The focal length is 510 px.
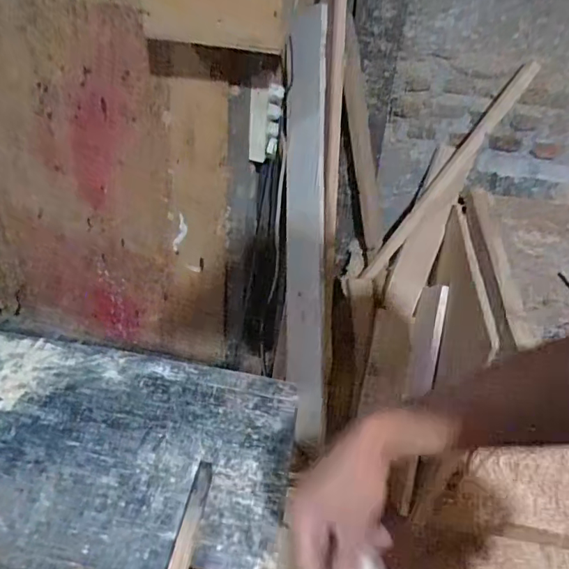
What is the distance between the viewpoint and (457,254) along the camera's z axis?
1.30 m

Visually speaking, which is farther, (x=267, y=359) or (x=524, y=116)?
(x=267, y=359)

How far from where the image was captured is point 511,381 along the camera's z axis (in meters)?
0.45

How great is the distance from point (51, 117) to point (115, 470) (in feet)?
3.30

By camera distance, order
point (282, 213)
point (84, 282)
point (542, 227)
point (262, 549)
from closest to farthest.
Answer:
point (262, 549) → point (542, 227) → point (282, 213) → point (84, 282)

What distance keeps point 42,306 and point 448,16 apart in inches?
58.86

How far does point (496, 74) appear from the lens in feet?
4.25

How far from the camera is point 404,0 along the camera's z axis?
127.2 centimetres

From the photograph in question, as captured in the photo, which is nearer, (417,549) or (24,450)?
(24,450)

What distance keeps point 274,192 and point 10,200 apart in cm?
78.7

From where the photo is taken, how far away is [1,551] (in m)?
0.56

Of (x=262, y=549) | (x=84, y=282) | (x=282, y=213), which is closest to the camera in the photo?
(x=262, y=549)

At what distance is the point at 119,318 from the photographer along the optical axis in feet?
5.46

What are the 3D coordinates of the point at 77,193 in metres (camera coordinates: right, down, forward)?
(-0.576, -0.253, 1.416)

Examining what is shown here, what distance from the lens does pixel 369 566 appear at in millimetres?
441

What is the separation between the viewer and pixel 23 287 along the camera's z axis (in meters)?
1.66

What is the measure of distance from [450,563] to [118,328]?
119.9 cm

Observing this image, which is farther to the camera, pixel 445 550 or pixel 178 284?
pixel 178 284

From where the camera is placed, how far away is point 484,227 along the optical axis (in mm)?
1187

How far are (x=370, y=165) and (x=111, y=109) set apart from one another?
0.70 meters

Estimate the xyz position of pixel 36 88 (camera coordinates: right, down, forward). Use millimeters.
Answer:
(-613, -486, 1262)

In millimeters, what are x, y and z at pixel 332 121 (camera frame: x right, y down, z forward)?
(124, -422, 1320)

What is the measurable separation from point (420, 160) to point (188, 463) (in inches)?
44.19
